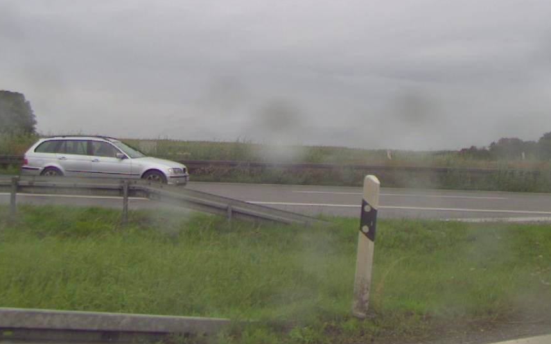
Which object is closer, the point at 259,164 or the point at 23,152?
the point at 23,152

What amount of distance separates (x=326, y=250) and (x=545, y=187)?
52.0ft

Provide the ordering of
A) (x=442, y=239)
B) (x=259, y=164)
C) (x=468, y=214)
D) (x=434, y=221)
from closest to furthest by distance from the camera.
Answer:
(x=442, y=239) < (x=434, y=221) < (x=468, y=214) < (x=259, y=164)

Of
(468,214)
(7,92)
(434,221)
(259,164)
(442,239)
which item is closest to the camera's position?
(442,239)

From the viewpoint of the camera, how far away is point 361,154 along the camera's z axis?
24.4m

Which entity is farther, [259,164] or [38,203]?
[259,164]

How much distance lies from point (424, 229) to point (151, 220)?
14.8ft

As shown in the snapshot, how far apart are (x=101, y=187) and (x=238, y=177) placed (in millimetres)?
12217

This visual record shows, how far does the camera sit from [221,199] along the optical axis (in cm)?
1073

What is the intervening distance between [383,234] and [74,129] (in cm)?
1852

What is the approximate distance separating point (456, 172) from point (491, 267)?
15.3 m

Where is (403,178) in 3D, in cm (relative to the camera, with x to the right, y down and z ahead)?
(452, 21, 2293)

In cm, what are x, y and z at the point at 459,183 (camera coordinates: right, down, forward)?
(641, 38, 2270)

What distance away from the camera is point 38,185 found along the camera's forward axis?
35.6 feet

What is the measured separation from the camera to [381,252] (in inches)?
349

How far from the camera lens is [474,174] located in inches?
916

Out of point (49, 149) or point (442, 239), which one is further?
point (49, 149)

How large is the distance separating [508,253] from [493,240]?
2.02 feet

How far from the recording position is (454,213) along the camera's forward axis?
12633 mm

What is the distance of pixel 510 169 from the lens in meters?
23.0

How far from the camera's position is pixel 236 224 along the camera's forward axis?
10432mm

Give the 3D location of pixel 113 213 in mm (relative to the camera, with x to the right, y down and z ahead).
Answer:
(-2825, 694, 10921)

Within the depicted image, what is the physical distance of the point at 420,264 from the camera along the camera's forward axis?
7.96 meters
